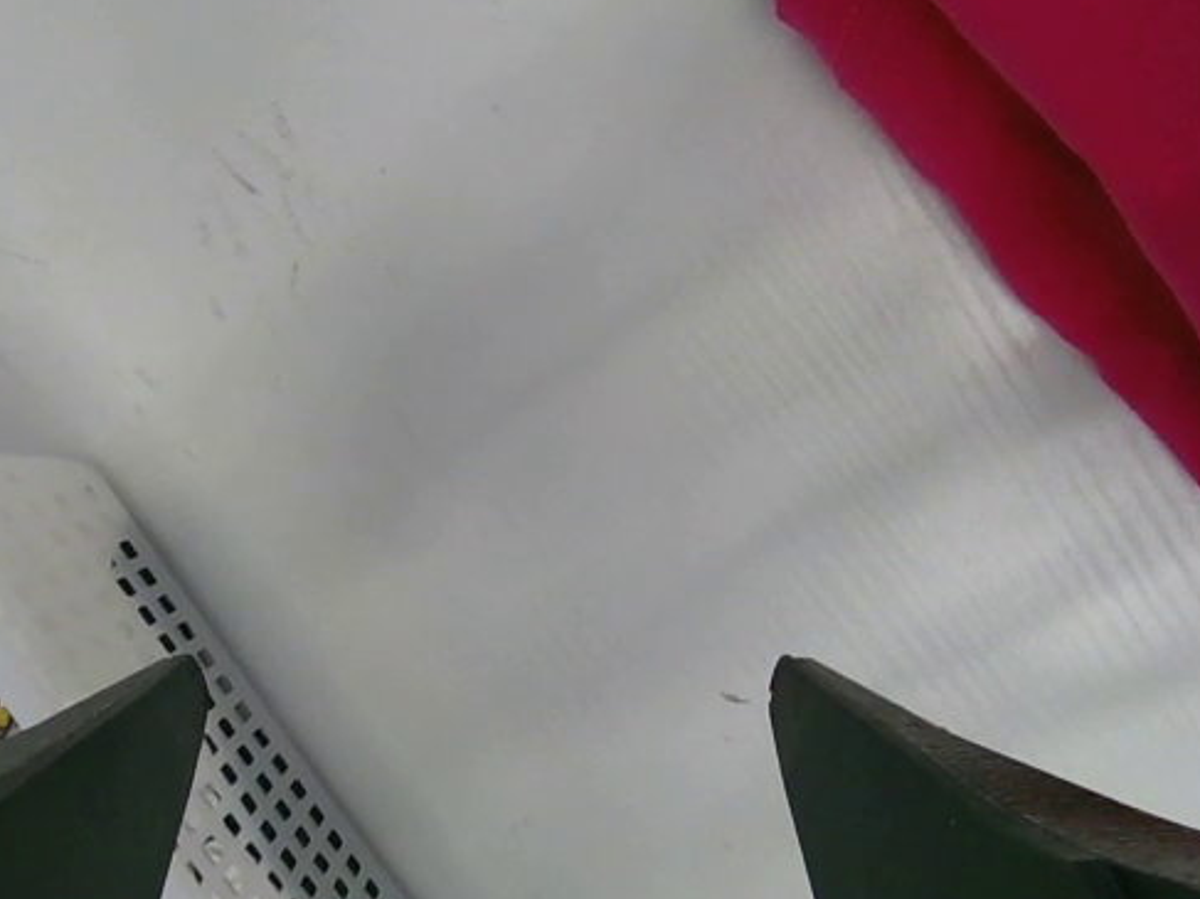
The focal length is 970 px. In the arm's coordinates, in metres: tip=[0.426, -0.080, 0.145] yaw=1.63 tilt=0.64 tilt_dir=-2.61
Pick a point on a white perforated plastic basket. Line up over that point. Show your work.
White perforated plastic basket: at (20, 550)
Where the gripper would land: (641, 485)
Error right in the image ≈ -0.154 m
Error up in the image ≈ -0.014 m
Image right, in the arm's axes = (cos(yaw), sin(yaw)) = (cos(1.63), sin(1.63)) = (-0.059, 0.998)
Image up, in the arm's axes = (-sin(yaw), cos(yaw)) = (-0.998, -0.059)
Move = error right · image right + error up · image up = -0.154 · (-0.059, 0.998) + (-0.014) · (-0.998, -0.059) = (0.023, -0.153) m
New position = tip + move = (0.426, -0.080) + (0.023, -0.153) = (0.449, -0.233) m
Distance to move = √(0.023² + (-0.153)²) = 0.155 m
Already lined up (within 0.02 m)? 0.155 ≥ 0.02, so no
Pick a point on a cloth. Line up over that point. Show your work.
Cloth: at (1075, 102)
Where the gripper would land: (641, 485)
Error right in the image ≈ 0.089 m
Error up in the image ≈ 0.092 m
Image right, in the arm's axes = (cos(yaw), sin(yaw)) = (cos(1.63), sin(1.63)) = (-0.059, 0.998)
Image up, in the arm's axes = (-sin(yaw), cos(yaw)) = (-0.998, -0.059)
Move = error right · image right + error up · image up = 0.089 · (-0.059, 0.998) + 0.092 · (-0.998, -0.059) = (-0.097, 0.083) m
New position = tip + move = (0.426, -0.080) + (-0.097, 0.083) = (0.329, 0.003) m
Distance to move = √((-0.097)² + 0.083²) = 0.128 m
Already lined up (within 0.02 m)? 0.128 ≥ 0.02, so no
